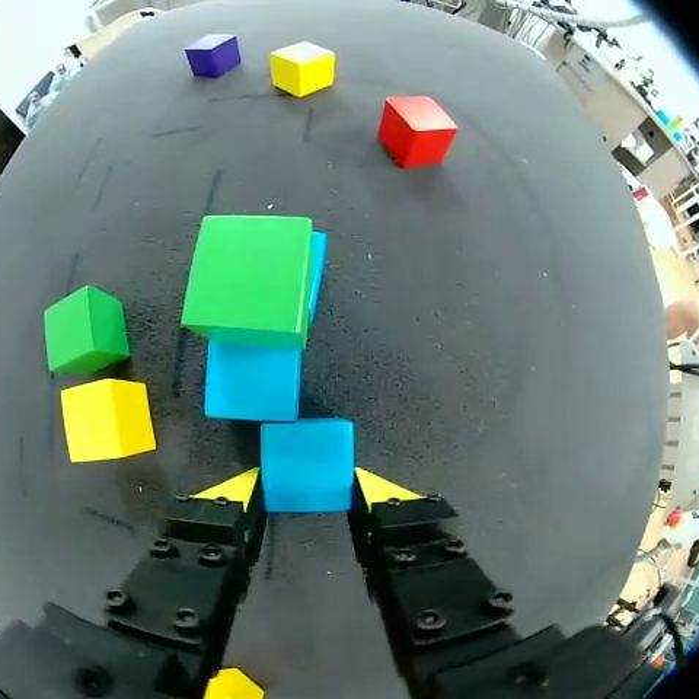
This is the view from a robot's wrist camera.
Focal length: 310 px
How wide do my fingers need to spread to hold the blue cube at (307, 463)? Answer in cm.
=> To fit around the blue cube at (307, 463), the fingers should spread 3 cm.
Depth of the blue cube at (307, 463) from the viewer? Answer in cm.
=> The camera is separated from the blue cube at (307, 463) by 10 cm.
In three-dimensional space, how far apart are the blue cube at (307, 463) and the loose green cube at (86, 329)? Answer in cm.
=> Going straight from the blue cube at (307, 463) to the loose green cube at (86, 329) covers 10 cm.
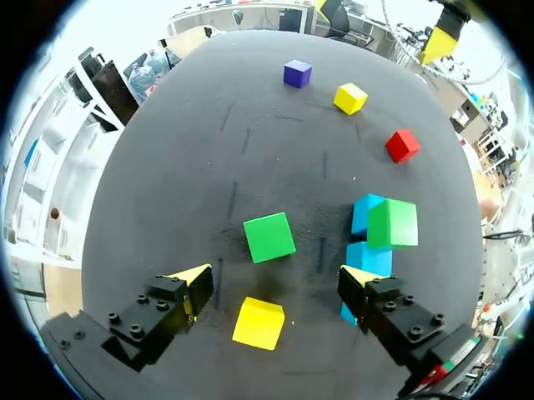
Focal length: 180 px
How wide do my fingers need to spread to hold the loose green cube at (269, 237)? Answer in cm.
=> To fit around the loose green cube at (269, 237), the fingers should spread 3 cm.
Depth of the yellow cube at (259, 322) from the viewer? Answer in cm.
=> The camera is separated from the yellow cube at (259, 322) by 10 cm.
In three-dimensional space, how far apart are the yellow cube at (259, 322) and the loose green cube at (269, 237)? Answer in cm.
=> Going straight from the yellow cube at (259, 322) to the loose green cube at (269, 237) covers 6 cm.
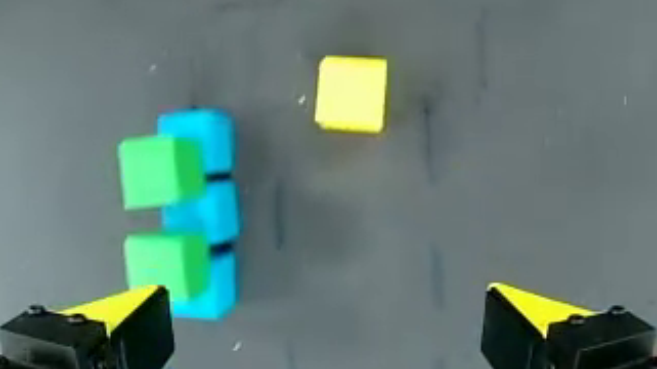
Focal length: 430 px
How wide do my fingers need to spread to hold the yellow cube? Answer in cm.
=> To fit around the yellow cube, the fingers should spread 3 cm.
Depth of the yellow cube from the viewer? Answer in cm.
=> The camera is separated from the yellow cube by 20 cm.
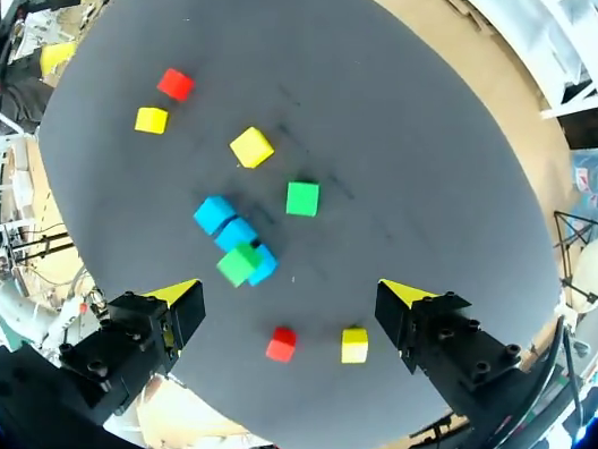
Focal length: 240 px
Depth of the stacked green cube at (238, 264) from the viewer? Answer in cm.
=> The camera is separated from the stacked green cube at (238, 264) by 22 cm.
